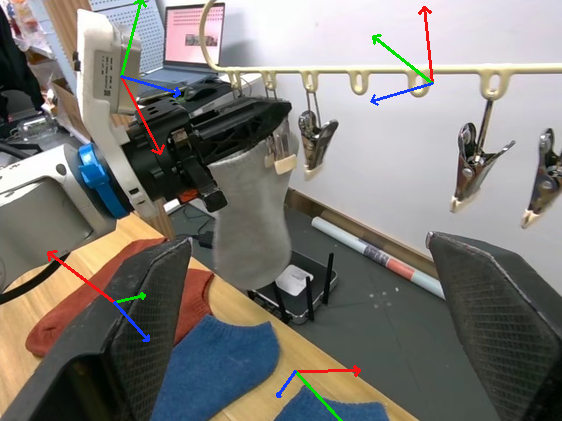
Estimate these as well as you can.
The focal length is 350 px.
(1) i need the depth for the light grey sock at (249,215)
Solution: approximately 30.4 centimetres
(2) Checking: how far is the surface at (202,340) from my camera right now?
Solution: approximately 36.2 centimetres
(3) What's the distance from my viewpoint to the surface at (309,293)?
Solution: approximately 105.3 centimetres
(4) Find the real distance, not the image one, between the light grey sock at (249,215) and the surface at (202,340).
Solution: approximately 15.6 centimetres
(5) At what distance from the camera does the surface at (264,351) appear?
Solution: approximately 34.9 centimetres
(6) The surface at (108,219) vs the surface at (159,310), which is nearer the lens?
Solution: the surface at (159,310)
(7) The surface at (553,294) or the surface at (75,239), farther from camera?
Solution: the surface at (75,239)
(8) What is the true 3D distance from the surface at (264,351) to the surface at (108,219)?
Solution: approximately 21.4 centimetres
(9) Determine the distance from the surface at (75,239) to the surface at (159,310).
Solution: approximately 16.6 centimetres
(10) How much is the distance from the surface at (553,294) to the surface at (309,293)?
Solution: approximately 101.8 centimetres
